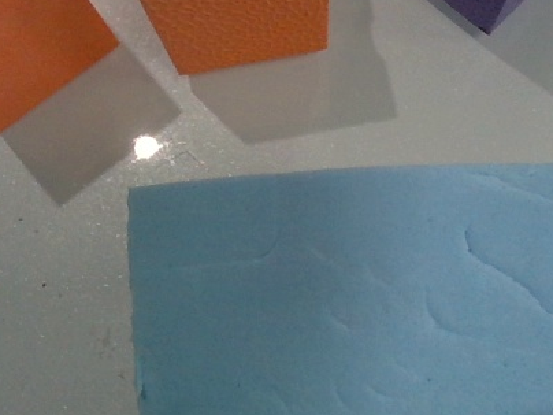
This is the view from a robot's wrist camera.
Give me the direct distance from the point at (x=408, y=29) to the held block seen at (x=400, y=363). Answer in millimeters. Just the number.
187
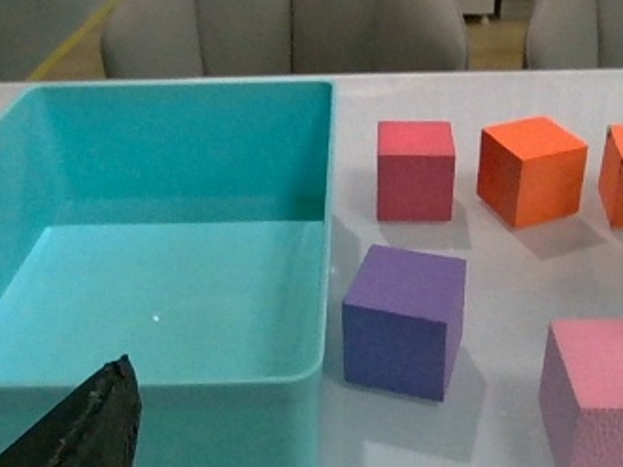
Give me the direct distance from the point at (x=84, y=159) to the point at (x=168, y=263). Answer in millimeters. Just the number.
126
